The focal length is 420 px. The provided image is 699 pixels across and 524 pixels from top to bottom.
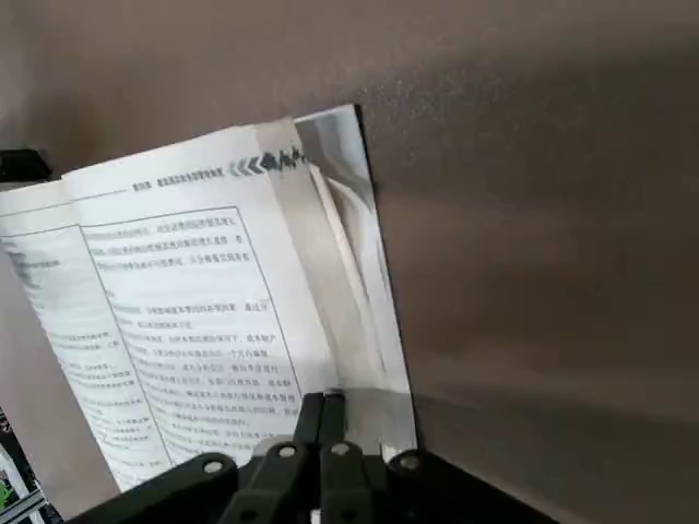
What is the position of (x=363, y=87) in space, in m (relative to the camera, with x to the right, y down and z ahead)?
(0.003, -0.047, 0.113)

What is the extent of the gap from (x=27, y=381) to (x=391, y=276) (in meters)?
0.788

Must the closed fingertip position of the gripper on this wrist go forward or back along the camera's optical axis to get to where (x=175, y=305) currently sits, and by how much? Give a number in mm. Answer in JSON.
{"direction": "forward", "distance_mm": 23}

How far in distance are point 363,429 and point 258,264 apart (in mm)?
69

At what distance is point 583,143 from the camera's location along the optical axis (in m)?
0.086

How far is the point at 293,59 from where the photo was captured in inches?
4.87

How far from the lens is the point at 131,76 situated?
0.181 m

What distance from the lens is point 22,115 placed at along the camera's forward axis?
0.919 feet

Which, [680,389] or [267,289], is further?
[267,289]

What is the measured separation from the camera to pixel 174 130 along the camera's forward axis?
0.571 feet

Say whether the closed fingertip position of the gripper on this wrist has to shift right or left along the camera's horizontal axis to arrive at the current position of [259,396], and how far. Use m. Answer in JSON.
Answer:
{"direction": "left", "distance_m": 0.029}

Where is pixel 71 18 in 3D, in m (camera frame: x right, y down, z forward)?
(-0.130, -0.115, 0.196)

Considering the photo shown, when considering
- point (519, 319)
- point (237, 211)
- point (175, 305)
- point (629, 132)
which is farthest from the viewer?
point (175, 305)

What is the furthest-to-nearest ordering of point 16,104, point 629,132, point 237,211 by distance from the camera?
1. point 16,104
2. point 237,211
3. point 629,132

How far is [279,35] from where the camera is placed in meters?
0.124

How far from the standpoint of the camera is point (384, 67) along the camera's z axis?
4.20 inches

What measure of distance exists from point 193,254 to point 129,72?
89 mm

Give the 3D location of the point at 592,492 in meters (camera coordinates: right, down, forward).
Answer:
(0.064, 0.061, 0.112)

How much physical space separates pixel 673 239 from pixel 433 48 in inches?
2.56

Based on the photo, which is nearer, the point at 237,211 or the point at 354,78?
the point at 354,78

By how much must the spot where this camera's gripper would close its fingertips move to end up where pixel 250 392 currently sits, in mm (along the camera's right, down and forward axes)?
(-33, -1, 20)

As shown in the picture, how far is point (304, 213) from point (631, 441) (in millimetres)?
105

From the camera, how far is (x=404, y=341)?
0.134 m

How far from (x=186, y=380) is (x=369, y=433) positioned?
3.76 inches

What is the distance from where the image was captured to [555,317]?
0.102 m

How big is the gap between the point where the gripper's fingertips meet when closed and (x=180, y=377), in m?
0.082
